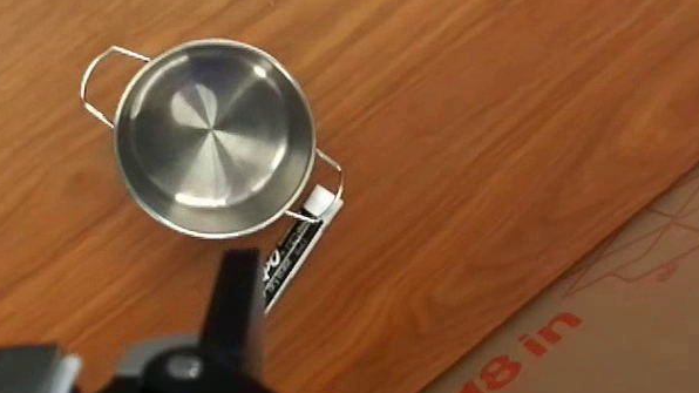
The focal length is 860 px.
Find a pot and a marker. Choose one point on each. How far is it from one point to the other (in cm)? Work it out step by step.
Pot: at (215, 134), depth ≈ 46.7 cm
Marker: at (296, 256), depth ≈ 48.0 cm
Gap in the image plane ≈ 8.0 cm
Depth gap = 48.0 - 46.7 = 1.3 cm
Straight-line distance = √(gap in the image plane² + depth gap²) = √(8.0² + 1.3²) = 8.1 cm
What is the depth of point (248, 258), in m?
0.15
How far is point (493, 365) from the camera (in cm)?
49.0
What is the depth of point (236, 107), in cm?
44.8
